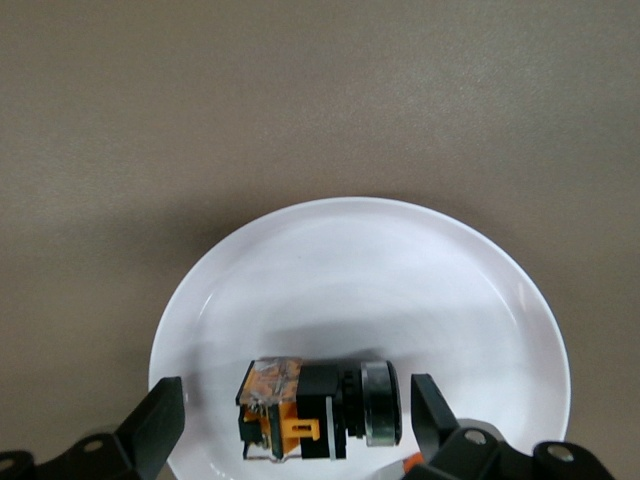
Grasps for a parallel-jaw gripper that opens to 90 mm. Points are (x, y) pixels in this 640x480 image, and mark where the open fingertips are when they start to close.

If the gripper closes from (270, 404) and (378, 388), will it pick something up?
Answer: No

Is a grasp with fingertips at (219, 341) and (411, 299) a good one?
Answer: No

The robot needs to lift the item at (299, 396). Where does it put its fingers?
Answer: [[235, 407], [417, 383]]

